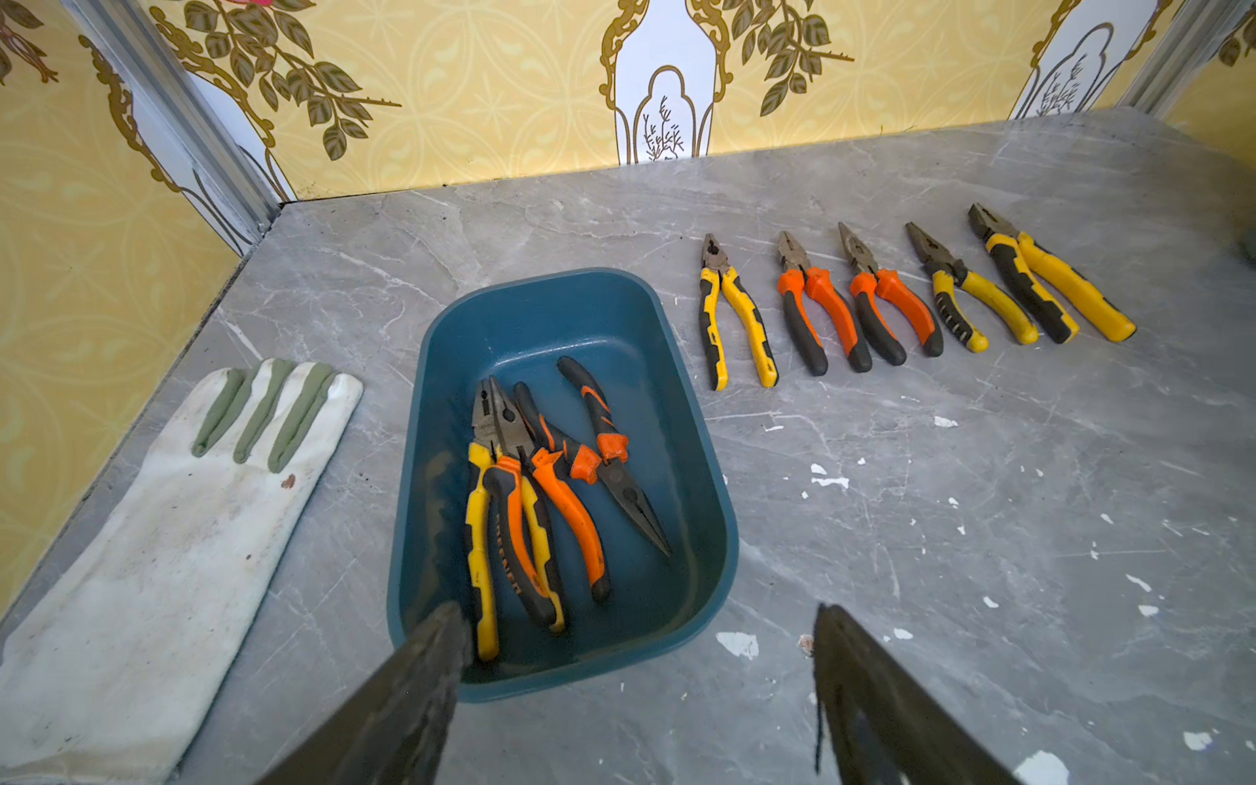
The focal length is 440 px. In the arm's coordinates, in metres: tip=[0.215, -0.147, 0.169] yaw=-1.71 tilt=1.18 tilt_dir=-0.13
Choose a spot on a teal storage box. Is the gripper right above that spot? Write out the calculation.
Teal storage box: pixel (545, 286)
Going straight down, the gripper lands at: (641, 713)
Error right in the image ≈ -0.067 m
Error up in the image ≈ 0.238 m
Image right, in the arm's axes = (cos(yaw), sin(yaw)) = (cos(-1.71), sin(-1.71)) = (-0.139, -0.990)
Image up, in the arm's axes = (-sin(yaw), cos(yaw)) = (0.990, -0.139)
Move = error right × image right + error up × image up = -0.067 × (-0.139, -0.990) + 0.238 × (0.990, -0.139) = (0.245, 0.033) m
New position = tip + move = (0.215, -0.147) + (0.245, 0.033) = (0.460, -0.114) m
Distance to move = √(0.245² + 0.033²) = 0.247 m
Lined up (within 0.02 m)? 0.247 ≥ 0.02, so no
